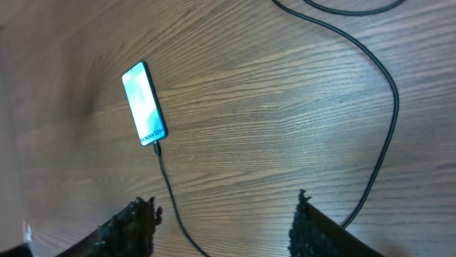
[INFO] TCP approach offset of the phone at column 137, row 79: 38.7 cm
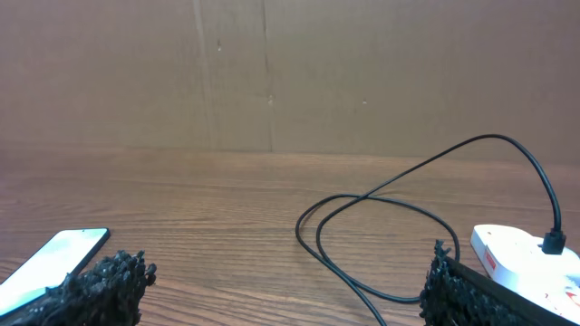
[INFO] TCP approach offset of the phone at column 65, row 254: 21.6 cm
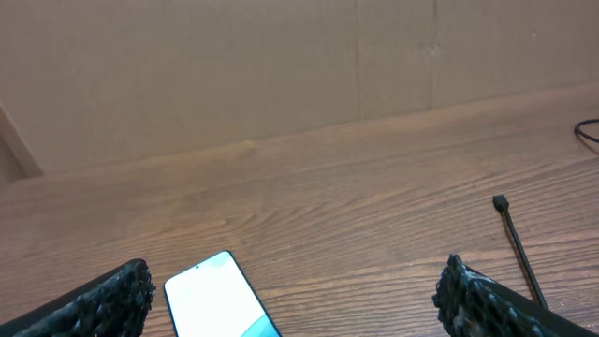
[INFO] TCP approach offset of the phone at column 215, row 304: 12.7 cm
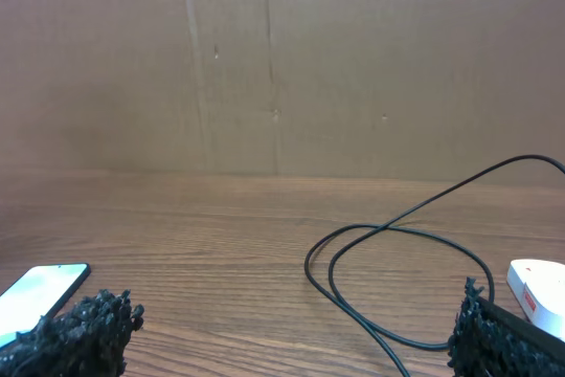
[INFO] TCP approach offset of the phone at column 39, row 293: 21.6 cm
